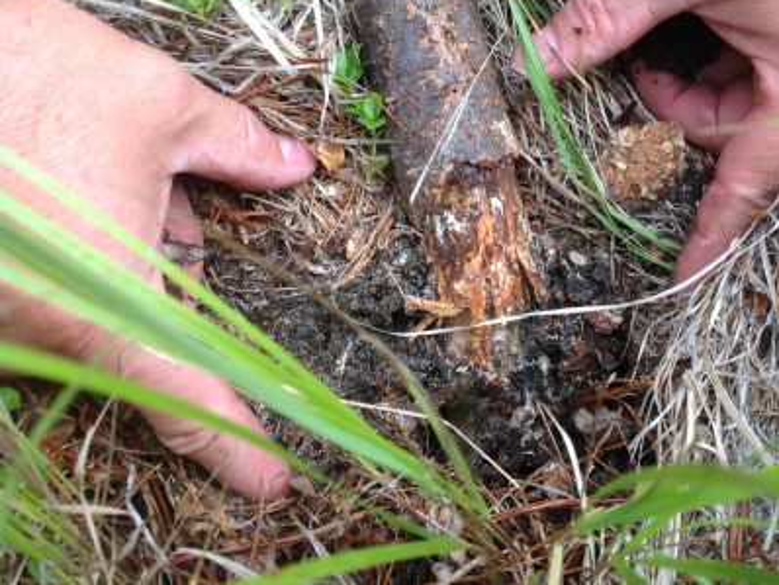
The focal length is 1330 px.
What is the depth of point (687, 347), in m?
0.474
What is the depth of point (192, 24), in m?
0.484
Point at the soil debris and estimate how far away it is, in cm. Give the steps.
Pixel: (642, 163)
Edges: (611, 194), (680, 128)
Span in the image = sqrt((680 - 611)^2 + (194 - 128)^2) = 95 px
Physical span: about 3.6 cm
Depth = focal length * physical span / span in the image = 1330 * 3.6 / 95 = 50.4 cm
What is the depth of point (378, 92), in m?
0.488
